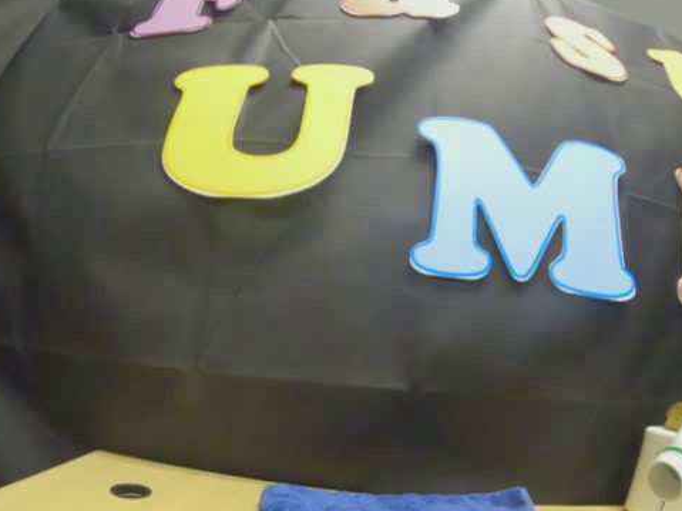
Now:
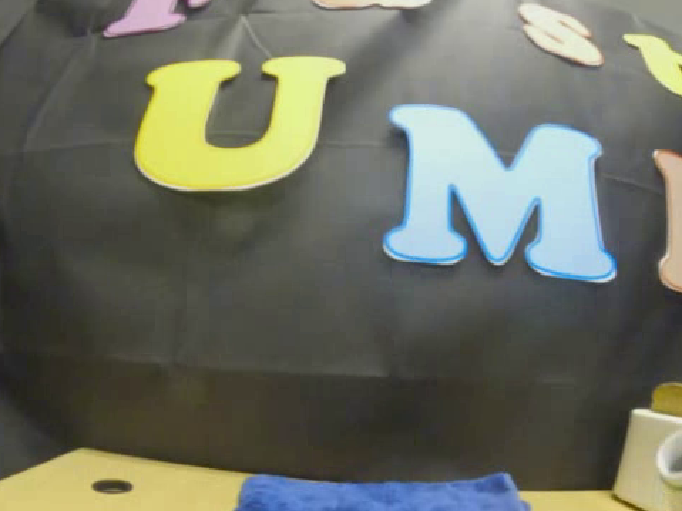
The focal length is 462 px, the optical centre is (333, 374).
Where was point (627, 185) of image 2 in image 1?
[649, 204]
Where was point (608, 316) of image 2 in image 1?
[627, 334]
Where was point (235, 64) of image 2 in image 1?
[264, 70]
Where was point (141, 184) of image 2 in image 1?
[167, 188]
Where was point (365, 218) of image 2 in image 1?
[390, 230]
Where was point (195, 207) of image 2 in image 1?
[221, 213]
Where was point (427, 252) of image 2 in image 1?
[452, 267]
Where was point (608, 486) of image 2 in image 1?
[620, 501]
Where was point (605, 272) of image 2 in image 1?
[626, 291]
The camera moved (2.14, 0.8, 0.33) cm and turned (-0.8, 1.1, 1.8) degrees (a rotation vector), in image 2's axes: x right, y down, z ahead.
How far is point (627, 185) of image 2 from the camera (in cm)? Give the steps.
Match in image 1: (649, 204)
Lens distortion: too large to triangulate
Estimated depth ≈ 67.8 cm
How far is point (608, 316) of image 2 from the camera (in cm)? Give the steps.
Match in image 1: (627, 334)
Lens distortion: too large to triangulate
Estimated depth ≈ 68.4 cm
